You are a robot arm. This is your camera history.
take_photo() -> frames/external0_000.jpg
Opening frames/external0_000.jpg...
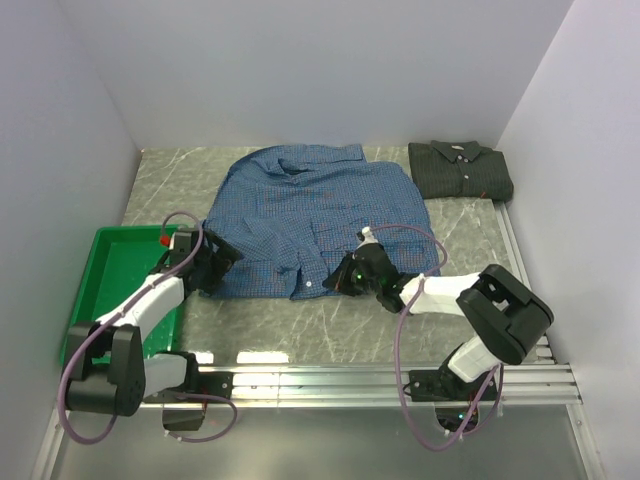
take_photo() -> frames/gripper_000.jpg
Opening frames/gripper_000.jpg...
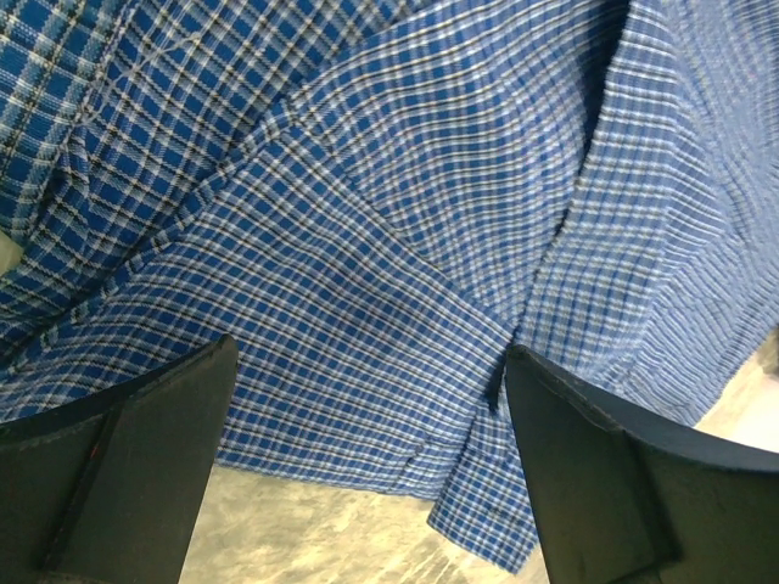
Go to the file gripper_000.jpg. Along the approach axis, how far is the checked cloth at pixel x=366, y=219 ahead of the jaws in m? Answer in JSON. {"answer_m": 0.043}
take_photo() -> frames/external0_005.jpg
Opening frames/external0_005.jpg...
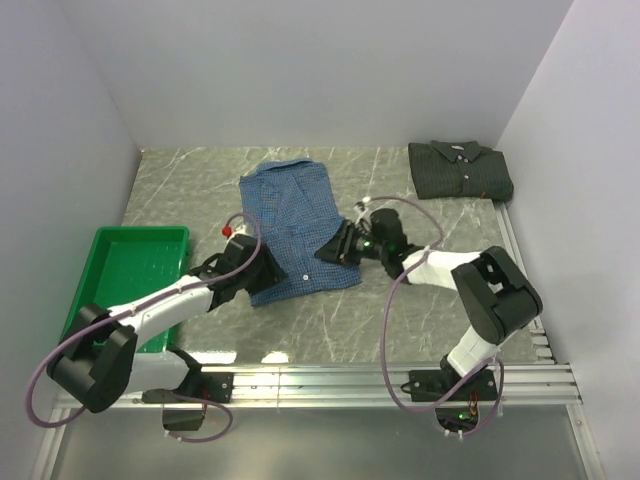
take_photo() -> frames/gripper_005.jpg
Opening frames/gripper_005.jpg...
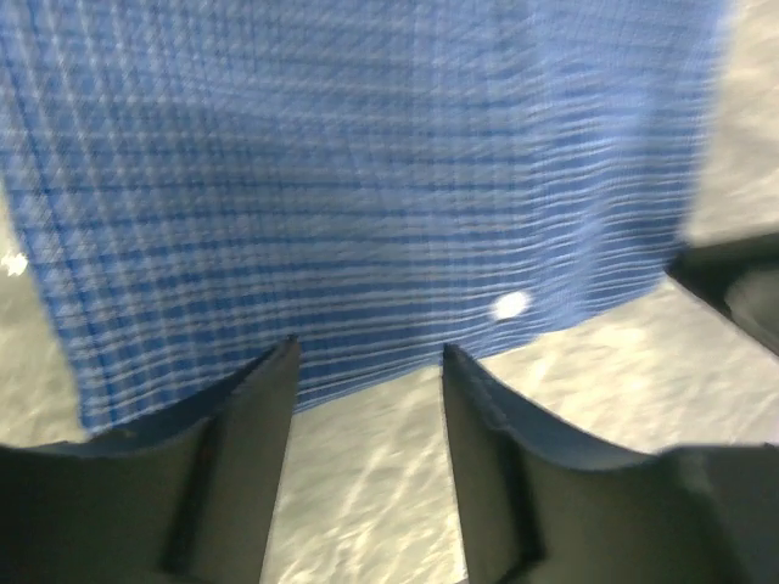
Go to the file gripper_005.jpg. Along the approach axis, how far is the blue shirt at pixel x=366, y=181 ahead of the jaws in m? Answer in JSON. {"answer_m": 0.068}
